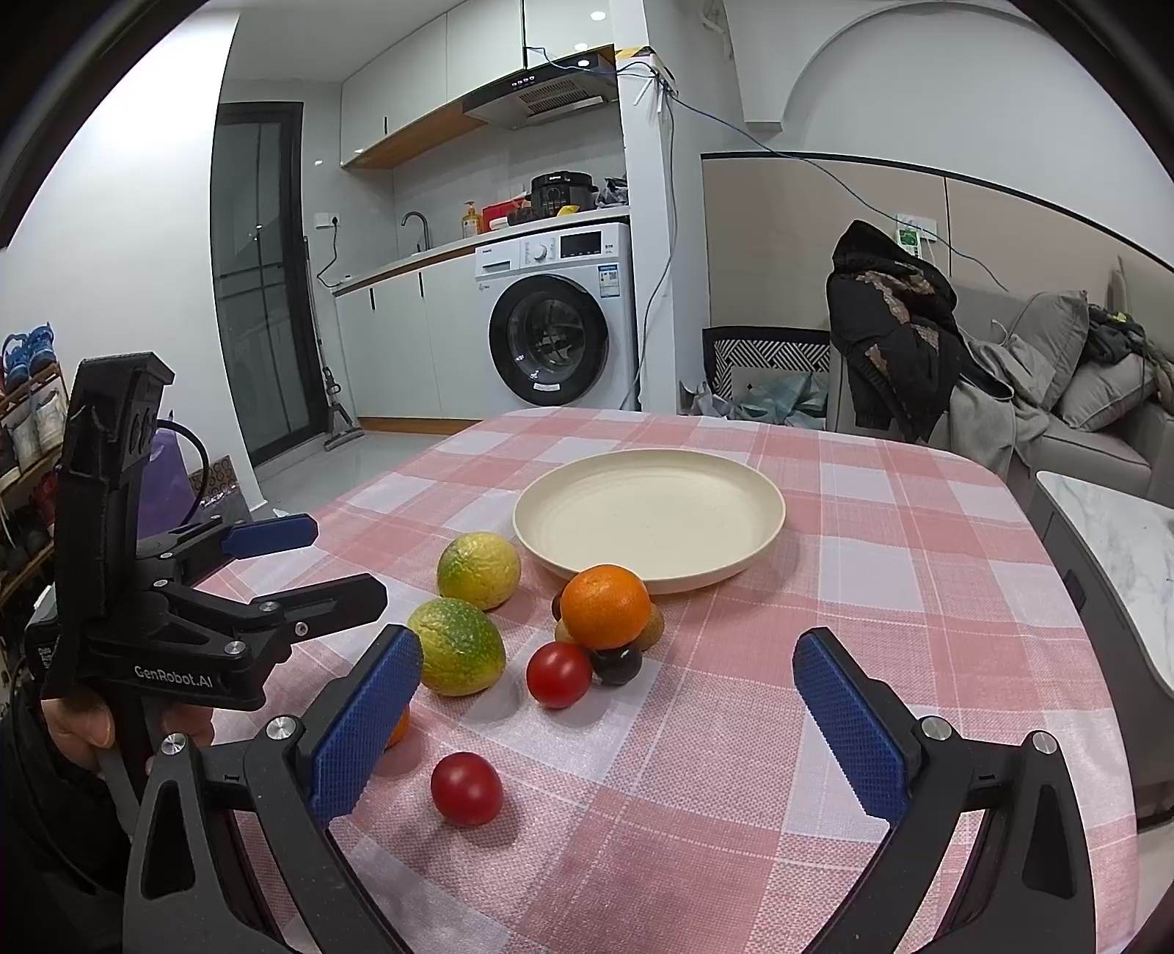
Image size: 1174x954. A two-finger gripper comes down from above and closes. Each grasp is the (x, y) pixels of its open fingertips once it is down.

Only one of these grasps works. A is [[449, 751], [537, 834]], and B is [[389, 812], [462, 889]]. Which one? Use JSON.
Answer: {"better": "A", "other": "misses"}

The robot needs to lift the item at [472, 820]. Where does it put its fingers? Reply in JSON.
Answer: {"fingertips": [[423, 832], [525, 771]]}

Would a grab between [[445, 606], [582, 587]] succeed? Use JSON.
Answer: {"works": false, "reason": "misses"}

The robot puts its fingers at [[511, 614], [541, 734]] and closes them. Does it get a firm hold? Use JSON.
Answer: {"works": false, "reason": "slips"}

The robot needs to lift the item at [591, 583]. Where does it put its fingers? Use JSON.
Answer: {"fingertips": [[514, 669], [671, 628]]}

